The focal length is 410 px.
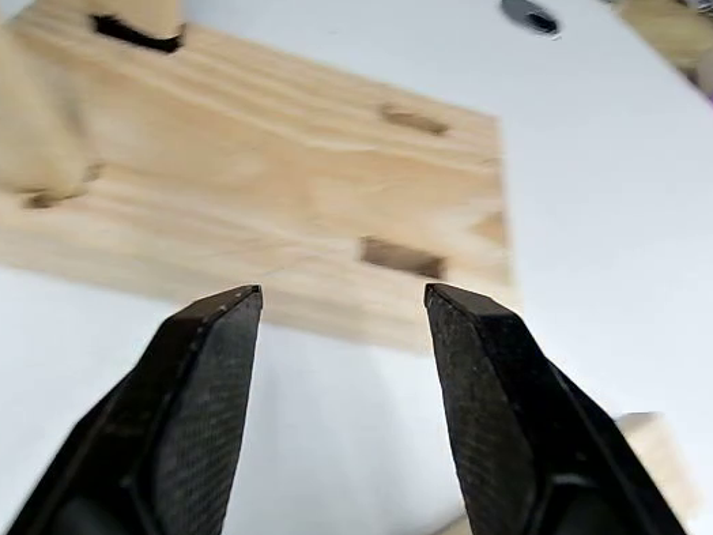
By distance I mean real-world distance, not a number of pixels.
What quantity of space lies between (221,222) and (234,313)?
9.1 centimetres

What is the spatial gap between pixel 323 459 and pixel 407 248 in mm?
92

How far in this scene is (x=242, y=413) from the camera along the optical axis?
8.4 cm

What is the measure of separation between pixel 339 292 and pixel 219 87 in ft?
0.381

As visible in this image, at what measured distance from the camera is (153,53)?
20.2cm

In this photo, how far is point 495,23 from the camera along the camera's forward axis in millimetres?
375

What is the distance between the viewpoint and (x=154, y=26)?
19.7cm

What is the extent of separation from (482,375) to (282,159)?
14.4 cm

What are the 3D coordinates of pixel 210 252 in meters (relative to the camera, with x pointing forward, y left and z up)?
(0.154, 0.056, 0.006)

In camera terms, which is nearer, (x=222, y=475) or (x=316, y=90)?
(x=222, y=475)

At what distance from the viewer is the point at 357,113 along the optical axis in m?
0.212

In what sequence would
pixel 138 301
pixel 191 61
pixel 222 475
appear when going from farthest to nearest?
pixel 191 61 → pixel 138 301 → pixel 222 475

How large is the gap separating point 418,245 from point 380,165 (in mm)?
45

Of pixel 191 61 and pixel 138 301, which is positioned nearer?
pixel 138 301

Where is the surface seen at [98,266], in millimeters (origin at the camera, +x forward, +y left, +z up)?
(146, 94, 1)

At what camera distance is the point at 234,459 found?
79 mm

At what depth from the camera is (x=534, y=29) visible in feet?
1.278

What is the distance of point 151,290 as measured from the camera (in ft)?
0.483

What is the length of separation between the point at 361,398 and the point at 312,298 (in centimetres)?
4.3

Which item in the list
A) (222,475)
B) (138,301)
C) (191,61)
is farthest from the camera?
(191,61)

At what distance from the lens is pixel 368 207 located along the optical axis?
0.608 feet

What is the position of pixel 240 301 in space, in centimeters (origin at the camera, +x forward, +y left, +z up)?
(8.2, 2.4, -0.7)
